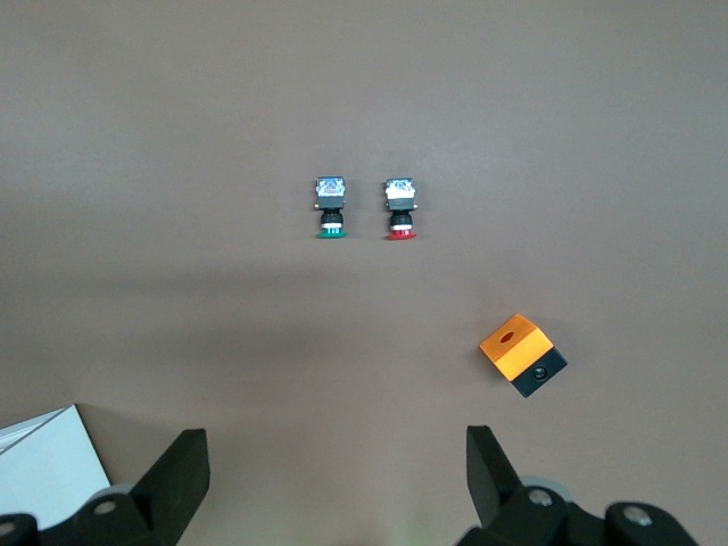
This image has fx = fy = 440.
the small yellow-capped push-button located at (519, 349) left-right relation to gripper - right
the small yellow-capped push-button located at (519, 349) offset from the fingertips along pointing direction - 37.7 centimetres
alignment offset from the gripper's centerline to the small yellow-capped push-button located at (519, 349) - 20.5 centimetres to the right, then 7.8 centimetres down
